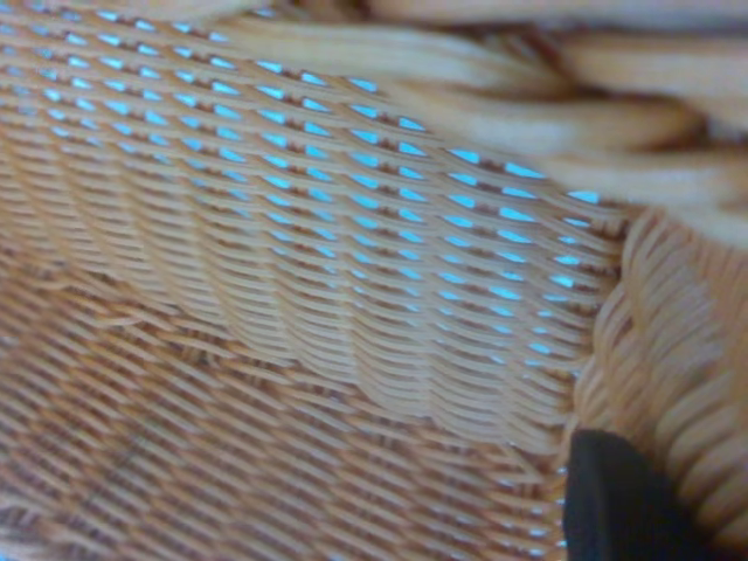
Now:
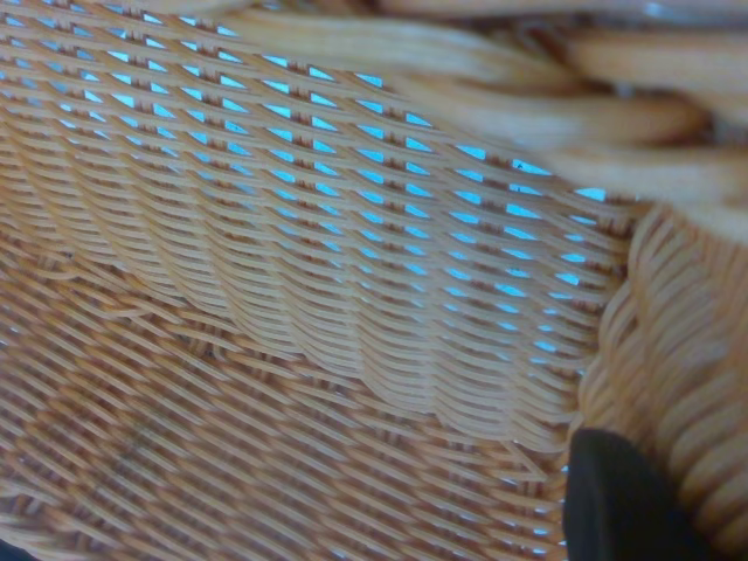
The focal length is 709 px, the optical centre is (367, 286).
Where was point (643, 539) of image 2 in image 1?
on the gripper
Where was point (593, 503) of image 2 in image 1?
on the gripper
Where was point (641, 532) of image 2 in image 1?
on the gripper
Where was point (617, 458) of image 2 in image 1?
on the gripper
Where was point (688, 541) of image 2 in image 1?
on the gripper
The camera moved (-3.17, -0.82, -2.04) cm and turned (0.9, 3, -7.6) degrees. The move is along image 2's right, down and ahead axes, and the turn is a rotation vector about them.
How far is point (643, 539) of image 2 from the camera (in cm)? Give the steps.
Same point in image 1: it moves with the camera, so can't triangulate
Estimated depth: about 8.9 cm
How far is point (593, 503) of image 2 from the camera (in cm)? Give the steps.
Same point in image 1: it moves with the camera, so can't triangulate
Estimated depth: about 10.4 cm
